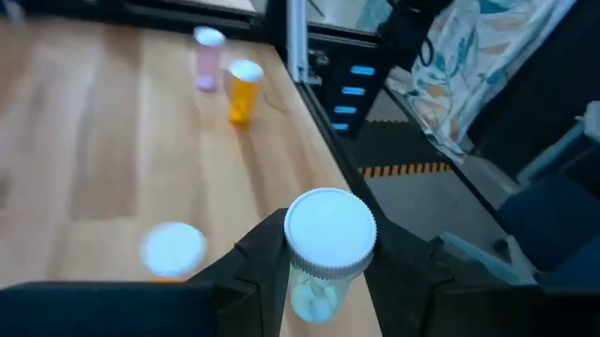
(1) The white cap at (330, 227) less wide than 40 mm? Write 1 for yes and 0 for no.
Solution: 1
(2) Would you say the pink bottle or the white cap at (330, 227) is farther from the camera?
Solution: The pink bottle
